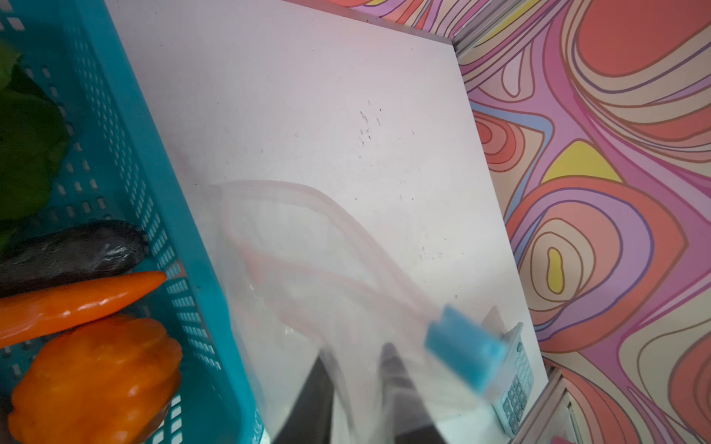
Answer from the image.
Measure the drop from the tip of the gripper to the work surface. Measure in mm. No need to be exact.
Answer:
The drop is 193 mm.
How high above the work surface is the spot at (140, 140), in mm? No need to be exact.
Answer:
It's 106 mm up.
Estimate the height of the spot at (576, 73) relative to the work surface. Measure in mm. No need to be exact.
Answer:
Its height is 162 mm.
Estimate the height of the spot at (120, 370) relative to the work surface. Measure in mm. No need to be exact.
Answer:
Its height is 68 mm.
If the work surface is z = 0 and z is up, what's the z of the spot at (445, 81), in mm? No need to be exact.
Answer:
Its height is 0 mm.
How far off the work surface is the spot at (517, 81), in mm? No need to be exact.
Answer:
It's 73 mm up.
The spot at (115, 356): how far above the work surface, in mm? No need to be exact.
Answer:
It's 67 mm up.
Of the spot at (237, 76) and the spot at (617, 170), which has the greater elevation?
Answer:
It's the spot at (617, 170).
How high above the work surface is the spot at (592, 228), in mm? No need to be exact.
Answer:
It's 122 mm up.
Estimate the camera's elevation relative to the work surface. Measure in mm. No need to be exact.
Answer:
The camera is at 281 mm.
